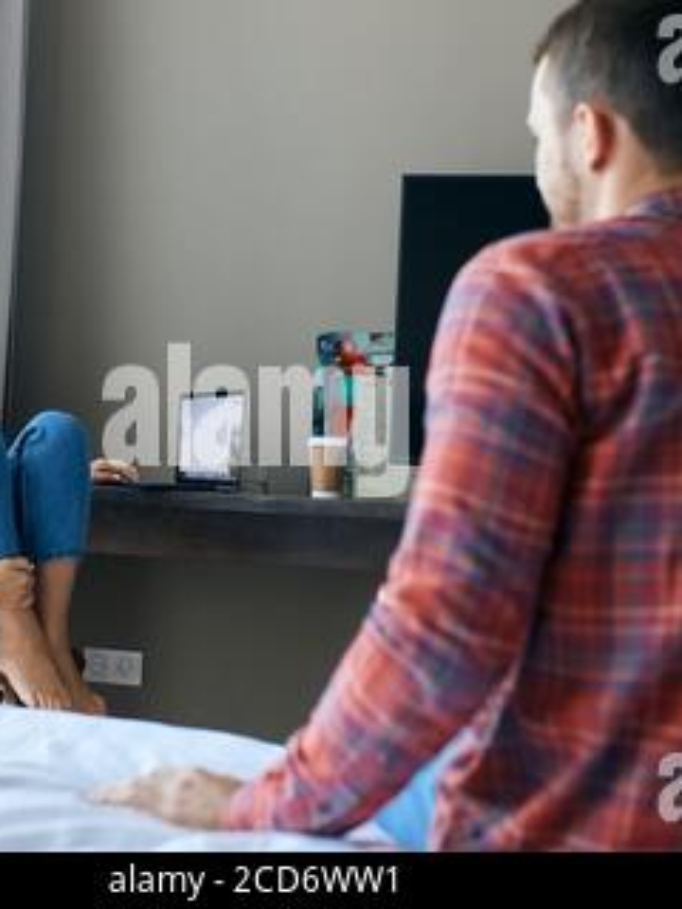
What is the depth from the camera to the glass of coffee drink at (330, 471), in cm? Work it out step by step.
Opposite edges: (328, 436), (328, 499)
True size across the line of sight ≈ 13.1 cm
Size in pixels = 499 − 436 = 63 px
Focal length ≈ 1100 px
Distance = focal length × true size / size in pixels = 1100 × 13.1 / 63 = 228.7 cm
